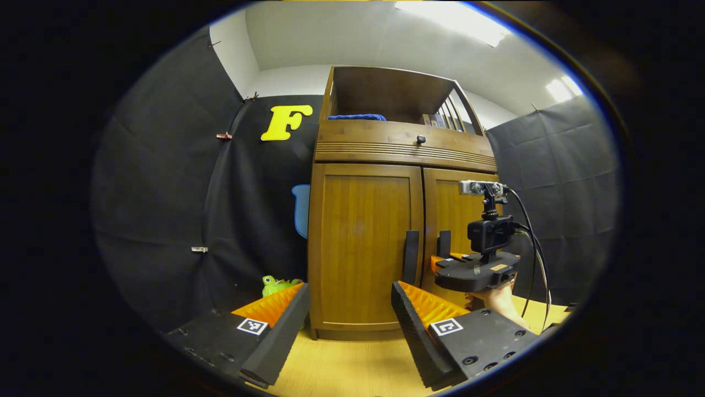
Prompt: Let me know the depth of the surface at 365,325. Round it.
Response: It's about 15in away.

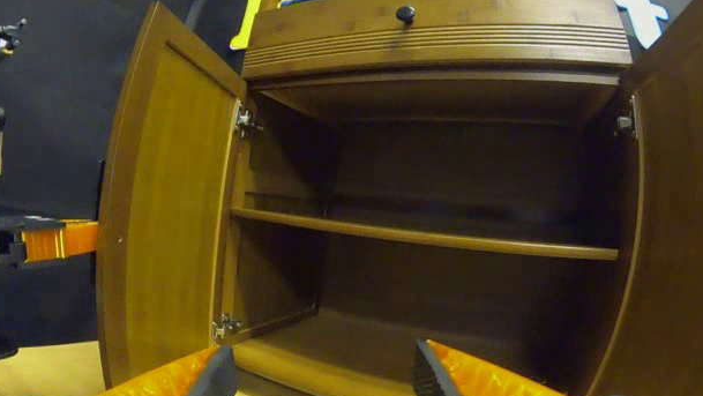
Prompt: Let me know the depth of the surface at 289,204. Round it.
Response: It's about 26in away.

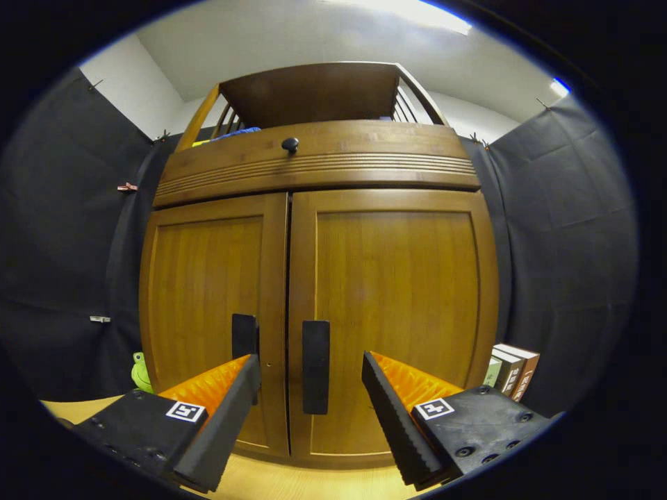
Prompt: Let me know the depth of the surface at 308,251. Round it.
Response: It's about 11in away.

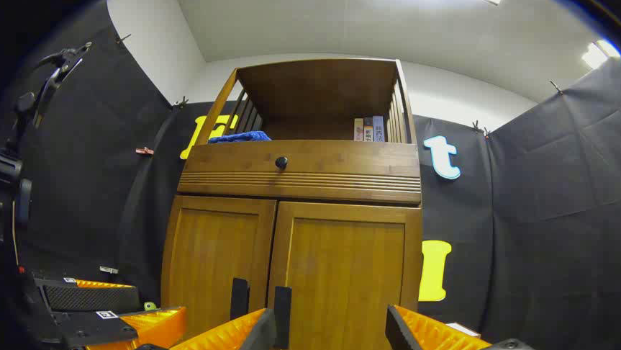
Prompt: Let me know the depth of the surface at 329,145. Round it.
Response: It's about 20in away.

